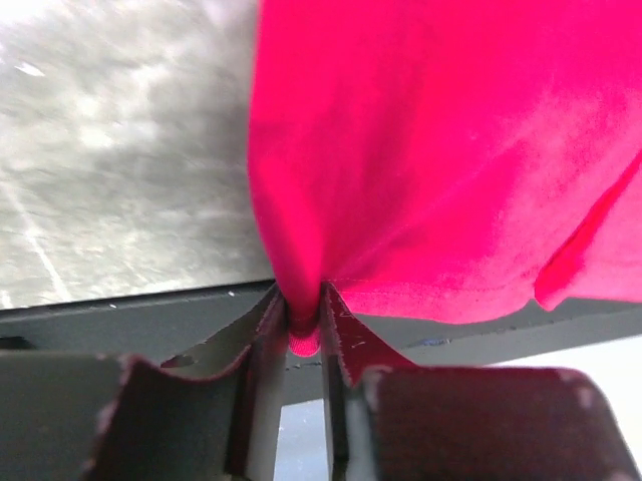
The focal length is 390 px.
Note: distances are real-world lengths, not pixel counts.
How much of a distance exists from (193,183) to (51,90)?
1.47 inches

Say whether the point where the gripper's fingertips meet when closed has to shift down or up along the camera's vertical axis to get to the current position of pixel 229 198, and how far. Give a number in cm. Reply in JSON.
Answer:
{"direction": "up", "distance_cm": 3.1}

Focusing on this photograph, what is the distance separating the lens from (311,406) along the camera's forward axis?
0.799 feet

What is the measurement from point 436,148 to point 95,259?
0.11m

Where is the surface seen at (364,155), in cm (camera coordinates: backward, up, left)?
(-11.0, 2.4, -1.3)

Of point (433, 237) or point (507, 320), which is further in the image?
point (507, 320)

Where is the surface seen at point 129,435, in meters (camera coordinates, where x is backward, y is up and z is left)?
(-0.034, -0.017, 0.017)

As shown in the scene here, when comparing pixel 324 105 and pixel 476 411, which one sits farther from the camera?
pixel 324 105

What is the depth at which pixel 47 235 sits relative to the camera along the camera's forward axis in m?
0.11

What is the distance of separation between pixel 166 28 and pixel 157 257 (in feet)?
0.23

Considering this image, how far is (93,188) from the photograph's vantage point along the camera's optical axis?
4.00 inches

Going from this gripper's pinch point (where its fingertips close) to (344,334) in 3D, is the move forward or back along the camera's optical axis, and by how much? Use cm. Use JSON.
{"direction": "back", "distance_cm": 5.7}

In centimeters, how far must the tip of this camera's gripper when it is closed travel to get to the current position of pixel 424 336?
8.6

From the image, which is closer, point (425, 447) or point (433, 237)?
point (425, 447)

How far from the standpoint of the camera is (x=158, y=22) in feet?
0.25

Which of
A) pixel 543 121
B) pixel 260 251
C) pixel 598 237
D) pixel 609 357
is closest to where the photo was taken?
pixel 543 121

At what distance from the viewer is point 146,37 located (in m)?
0.08

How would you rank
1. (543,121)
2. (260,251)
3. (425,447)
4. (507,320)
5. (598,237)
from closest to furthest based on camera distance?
(425,447), (543,121), (260,251), (598,237), (507,320)

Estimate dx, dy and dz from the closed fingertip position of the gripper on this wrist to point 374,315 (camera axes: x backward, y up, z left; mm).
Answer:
(-11, -12, -28)

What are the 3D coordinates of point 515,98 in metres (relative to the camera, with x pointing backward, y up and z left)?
(-0.103, 0.038, -0.052)

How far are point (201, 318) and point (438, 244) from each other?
9.5 cm

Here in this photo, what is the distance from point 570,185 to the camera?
0.437ft

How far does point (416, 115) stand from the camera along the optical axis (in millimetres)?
103

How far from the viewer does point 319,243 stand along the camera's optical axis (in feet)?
0.42

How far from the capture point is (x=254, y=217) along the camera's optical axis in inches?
4.80

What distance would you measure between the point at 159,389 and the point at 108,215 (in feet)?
0.28

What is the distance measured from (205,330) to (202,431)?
113 mm
